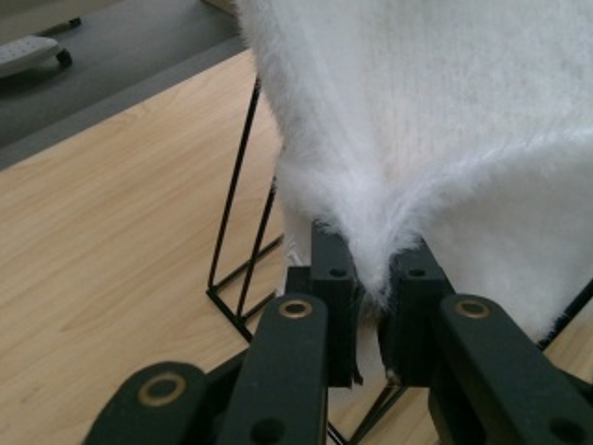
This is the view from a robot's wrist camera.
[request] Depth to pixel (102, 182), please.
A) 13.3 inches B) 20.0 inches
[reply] A
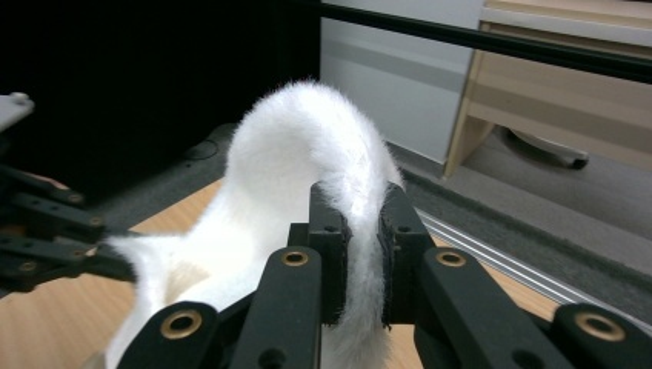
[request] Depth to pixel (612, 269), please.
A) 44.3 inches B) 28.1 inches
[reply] A
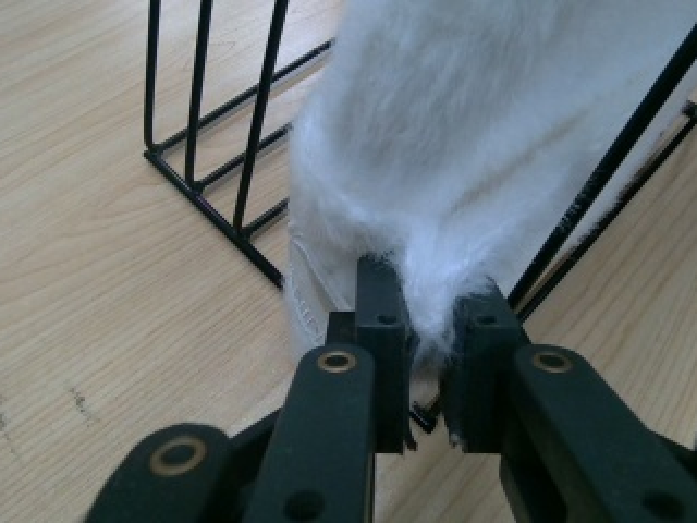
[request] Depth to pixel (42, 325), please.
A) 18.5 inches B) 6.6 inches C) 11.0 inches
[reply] B
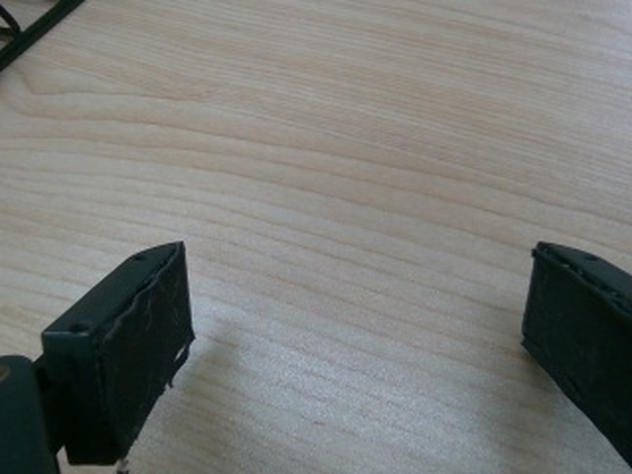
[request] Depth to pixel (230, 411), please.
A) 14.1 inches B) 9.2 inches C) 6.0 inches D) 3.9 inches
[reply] D
